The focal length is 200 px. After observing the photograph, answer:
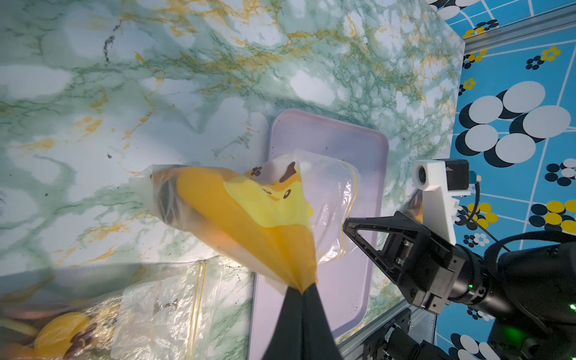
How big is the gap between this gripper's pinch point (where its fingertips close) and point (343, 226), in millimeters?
176

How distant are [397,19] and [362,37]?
0.385ft

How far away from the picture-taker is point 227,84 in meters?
0.239

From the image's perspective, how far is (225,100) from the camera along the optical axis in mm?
240

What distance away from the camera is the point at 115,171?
192 mm

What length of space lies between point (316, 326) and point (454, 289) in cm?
23.1

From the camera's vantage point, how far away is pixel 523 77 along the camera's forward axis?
0.560 m

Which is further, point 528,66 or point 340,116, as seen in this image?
point 528,66

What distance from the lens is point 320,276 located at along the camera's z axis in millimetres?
366

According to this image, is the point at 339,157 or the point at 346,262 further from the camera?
the point at 346,262

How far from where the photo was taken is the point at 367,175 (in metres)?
0.407

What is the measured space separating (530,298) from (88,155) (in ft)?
1.371

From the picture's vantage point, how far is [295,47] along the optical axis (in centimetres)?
28.3

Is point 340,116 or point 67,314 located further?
point 340,116

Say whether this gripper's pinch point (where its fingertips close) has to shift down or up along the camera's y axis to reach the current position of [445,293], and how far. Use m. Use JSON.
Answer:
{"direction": "down", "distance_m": 0.061}

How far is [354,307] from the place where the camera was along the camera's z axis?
436 mm

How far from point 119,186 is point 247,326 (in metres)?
0.243

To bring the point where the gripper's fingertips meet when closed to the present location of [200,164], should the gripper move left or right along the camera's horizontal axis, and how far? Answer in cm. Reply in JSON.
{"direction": "left", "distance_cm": 11.2}

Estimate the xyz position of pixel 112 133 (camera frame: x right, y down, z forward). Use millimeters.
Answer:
(-172, -32, 188)

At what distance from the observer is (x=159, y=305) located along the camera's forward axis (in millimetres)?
213

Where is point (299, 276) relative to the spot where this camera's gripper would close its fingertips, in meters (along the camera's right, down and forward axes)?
(0.001, -0.008, -0.010)

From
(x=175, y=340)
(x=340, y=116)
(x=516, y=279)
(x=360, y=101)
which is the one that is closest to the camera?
(x=516, y=279)

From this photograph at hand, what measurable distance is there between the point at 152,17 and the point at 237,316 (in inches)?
13.59

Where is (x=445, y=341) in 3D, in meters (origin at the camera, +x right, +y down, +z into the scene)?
(0.521, 0.571, 0.711)

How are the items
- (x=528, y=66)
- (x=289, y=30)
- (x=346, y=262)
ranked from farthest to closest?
(x=528, y=66) → (x=346, y=262) → (x=289, y=30)

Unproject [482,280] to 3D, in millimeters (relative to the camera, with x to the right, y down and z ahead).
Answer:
(197, 112, 215)

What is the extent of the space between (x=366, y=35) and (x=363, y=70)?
55 millimetres
